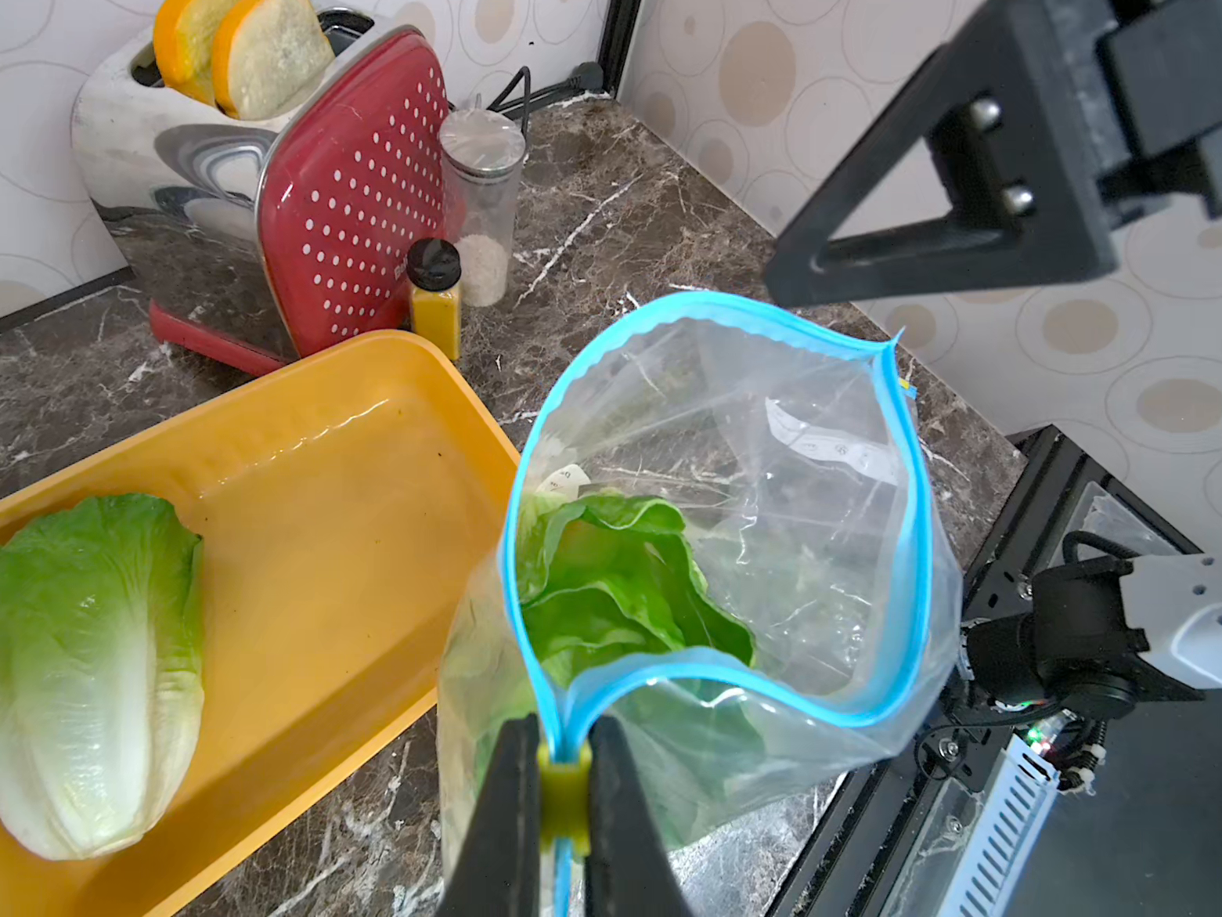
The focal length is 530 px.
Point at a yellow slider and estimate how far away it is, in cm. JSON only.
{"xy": [563, 789], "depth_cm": 8.0}
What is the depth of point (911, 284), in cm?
15.3
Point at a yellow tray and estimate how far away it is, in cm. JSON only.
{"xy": [336, 464], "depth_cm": 43.9}
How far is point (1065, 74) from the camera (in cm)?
11.6
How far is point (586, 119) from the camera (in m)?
0.713
